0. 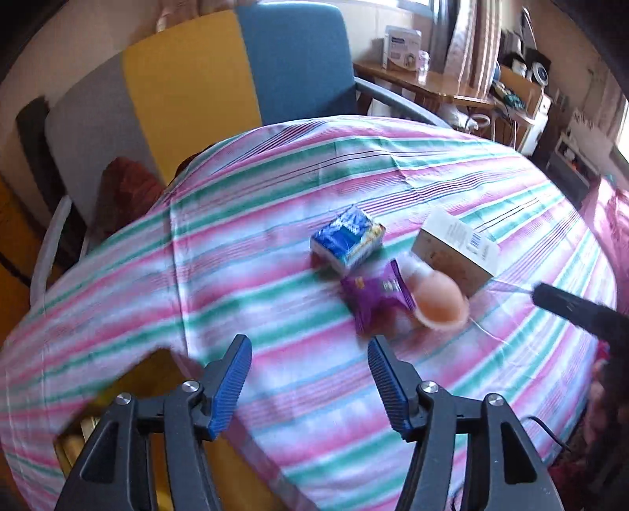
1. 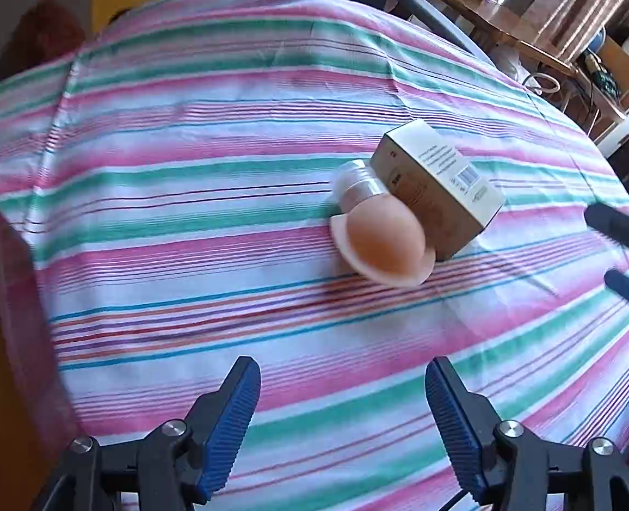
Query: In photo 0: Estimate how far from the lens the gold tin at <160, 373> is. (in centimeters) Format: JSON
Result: {"estimate_cm": 18.6}
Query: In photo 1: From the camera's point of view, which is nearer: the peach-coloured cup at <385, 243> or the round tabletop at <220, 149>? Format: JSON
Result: {"estimate": "peach-coloured cup"}
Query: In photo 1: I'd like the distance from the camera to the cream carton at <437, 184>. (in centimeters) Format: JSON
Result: {"estimate_cm": 21.3}
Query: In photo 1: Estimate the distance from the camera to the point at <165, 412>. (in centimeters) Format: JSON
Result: {"estimate_cm": 15.1}
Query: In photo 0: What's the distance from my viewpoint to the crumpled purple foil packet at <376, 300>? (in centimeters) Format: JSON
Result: {"estimate_cm": 21.0}
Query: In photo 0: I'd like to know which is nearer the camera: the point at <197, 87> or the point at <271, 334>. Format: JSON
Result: {"estimate": "point at <271, 334>"}
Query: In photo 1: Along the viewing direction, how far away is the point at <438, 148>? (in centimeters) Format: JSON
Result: {"estimate_cm": 23.0}
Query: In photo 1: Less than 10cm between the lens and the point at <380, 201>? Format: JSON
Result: {"estimate": false}
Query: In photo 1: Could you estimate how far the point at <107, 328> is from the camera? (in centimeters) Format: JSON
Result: {"estimate_cm": 16.1}
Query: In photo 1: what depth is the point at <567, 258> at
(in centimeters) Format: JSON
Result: {"estimate_cm": 28.9}
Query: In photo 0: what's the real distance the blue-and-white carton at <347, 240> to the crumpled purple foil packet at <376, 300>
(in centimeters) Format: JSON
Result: {"estimate_cm": 7.4}
